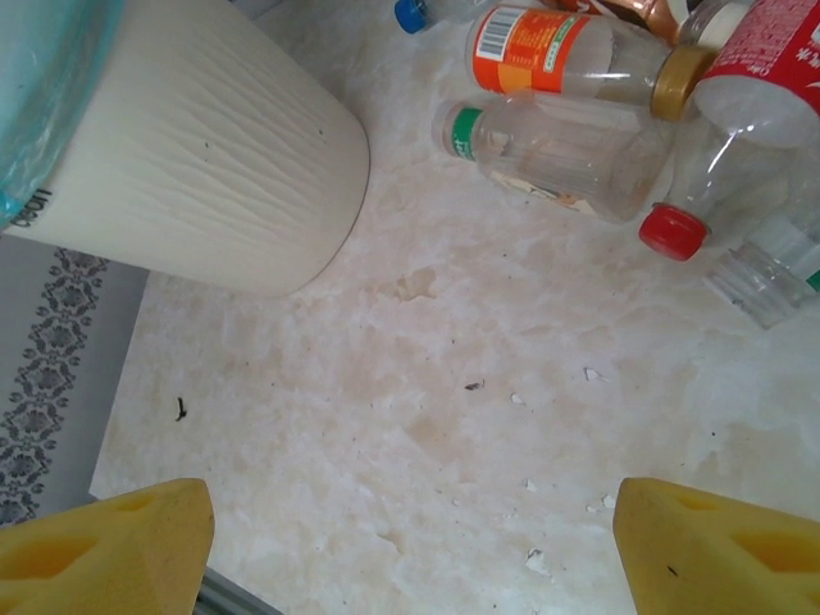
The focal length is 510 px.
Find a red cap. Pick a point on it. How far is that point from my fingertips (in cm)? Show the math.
Where the fingertips would meet: at (413, 503), depth ≈ 9.3 cm
Red cap: at (670, 231), depth ≈ 25.4 cm
Forward = object depth − fingertip depth = 25.4 − 9.3 = 16.1 cm
Right of the fingertips ≈ 13.1 cm
Down from the fingertips ≈ -7.7 cm
Distance = √(forward² + right² + down²) = √(16.1² + 13.1² + (-7.7)²) = 22.1 cm
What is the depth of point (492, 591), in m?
0.305
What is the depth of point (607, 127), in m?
0.290
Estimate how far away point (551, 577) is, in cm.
28.6
